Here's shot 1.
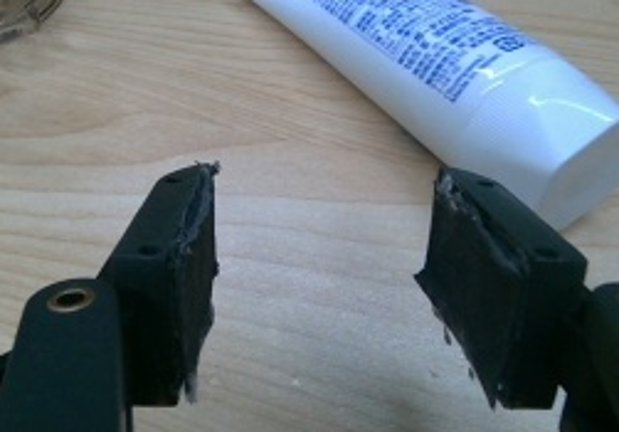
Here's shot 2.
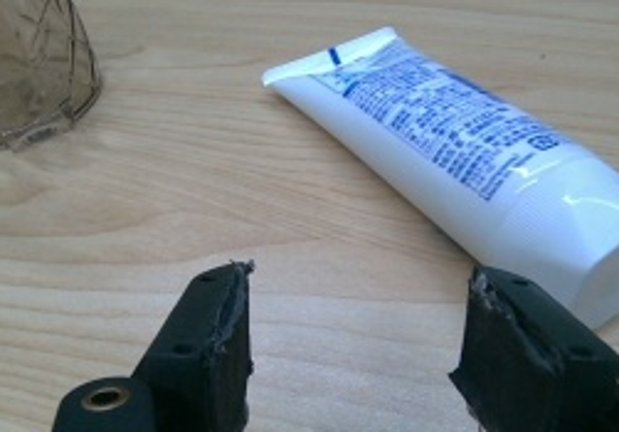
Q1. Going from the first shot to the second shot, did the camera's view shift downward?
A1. no

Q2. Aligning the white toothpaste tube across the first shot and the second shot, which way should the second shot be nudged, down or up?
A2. up

